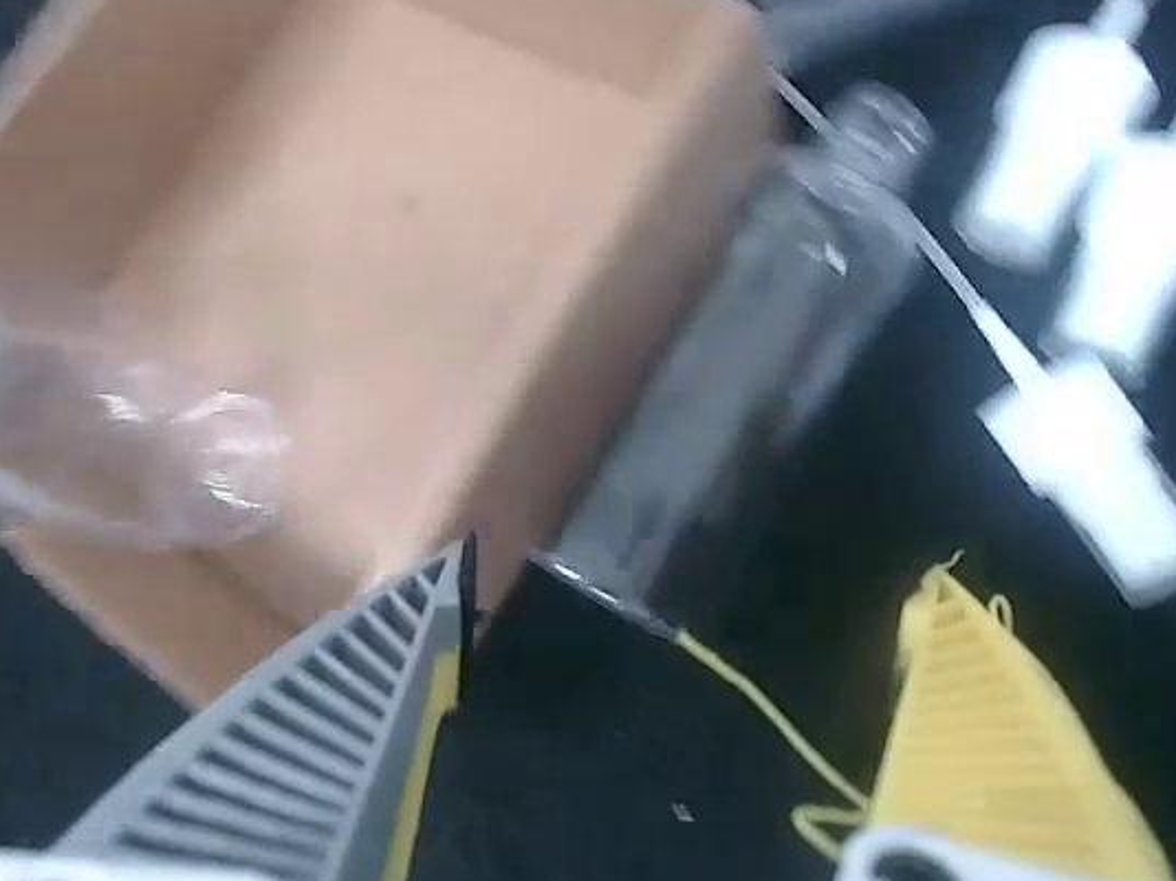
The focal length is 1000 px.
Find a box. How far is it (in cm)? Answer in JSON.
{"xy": [399, 150], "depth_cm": 26.2}
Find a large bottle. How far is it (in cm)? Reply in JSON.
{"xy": [820, 260], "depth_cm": 21.7}
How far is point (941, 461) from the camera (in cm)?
19.9
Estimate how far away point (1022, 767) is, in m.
0.09
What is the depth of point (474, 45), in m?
0.26
